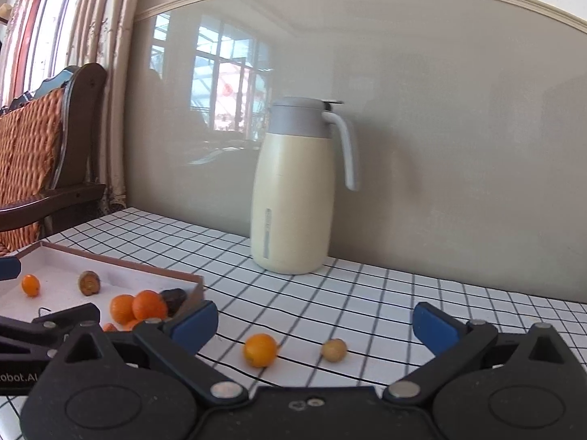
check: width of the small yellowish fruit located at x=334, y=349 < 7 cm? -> Yes.
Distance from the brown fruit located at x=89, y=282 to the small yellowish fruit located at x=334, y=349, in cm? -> 34.0 cm.
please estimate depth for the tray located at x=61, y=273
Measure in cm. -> 35.8 cm.
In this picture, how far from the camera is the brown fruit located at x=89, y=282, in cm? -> 33.1 cm.
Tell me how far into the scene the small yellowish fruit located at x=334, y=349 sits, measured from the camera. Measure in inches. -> 11.8 in.
